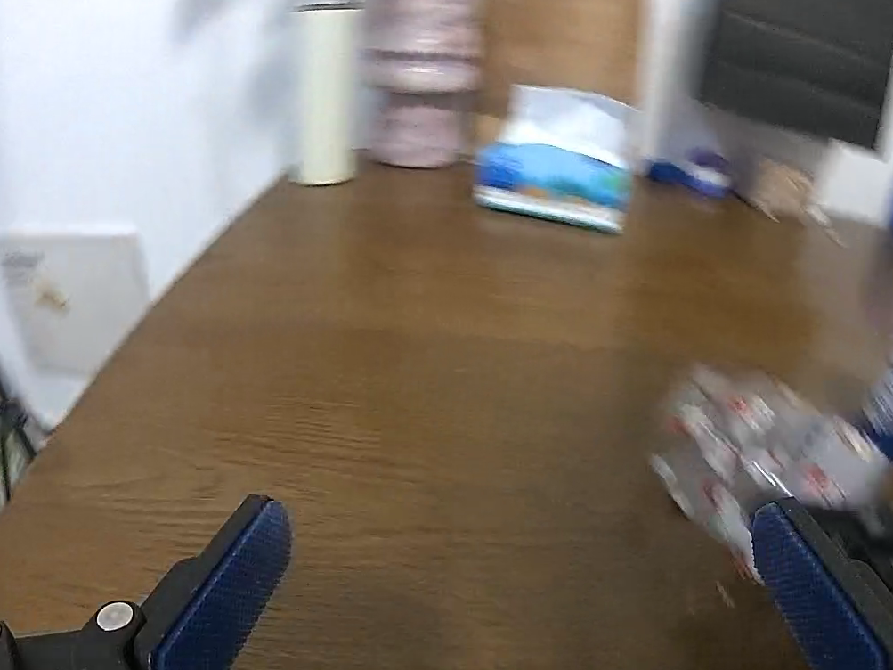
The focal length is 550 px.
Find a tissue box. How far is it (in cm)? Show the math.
Position in the image: (560, 161)
Edges: (497, 142), (629, 168)
Size in pixels = sqrt((629 - 497)**2 + (168 - 142)**2) = 135 px
True size ~ 13.3 cm
Distance from the camera = focal length * true size / size in pixels = 550 * 13.3 / 135 = 54.2 cm
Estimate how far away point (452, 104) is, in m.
0.597
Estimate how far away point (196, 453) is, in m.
0.224
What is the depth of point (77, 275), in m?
0.768
